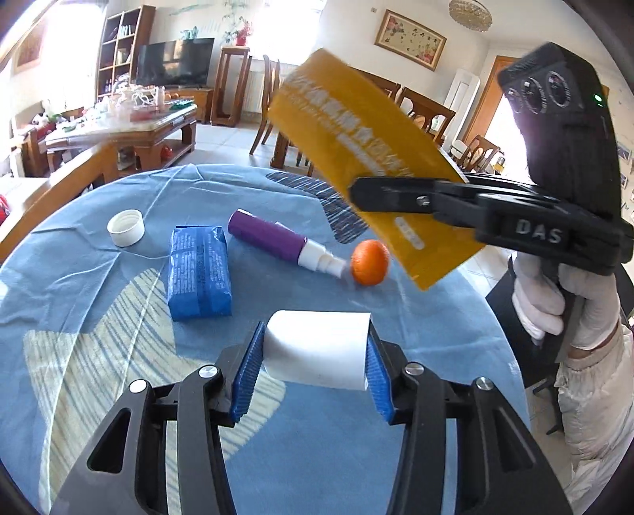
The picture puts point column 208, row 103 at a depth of 94.3in.
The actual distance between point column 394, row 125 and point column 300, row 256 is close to 4.9in.
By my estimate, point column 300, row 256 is 7.7in from the camera.
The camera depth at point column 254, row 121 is 113.2in.
